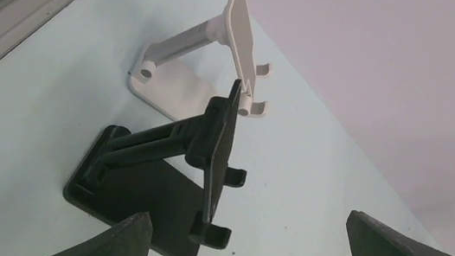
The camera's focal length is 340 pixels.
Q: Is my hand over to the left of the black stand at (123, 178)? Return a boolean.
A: False
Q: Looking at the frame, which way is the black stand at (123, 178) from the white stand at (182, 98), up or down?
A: down
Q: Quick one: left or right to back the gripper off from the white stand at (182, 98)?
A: right
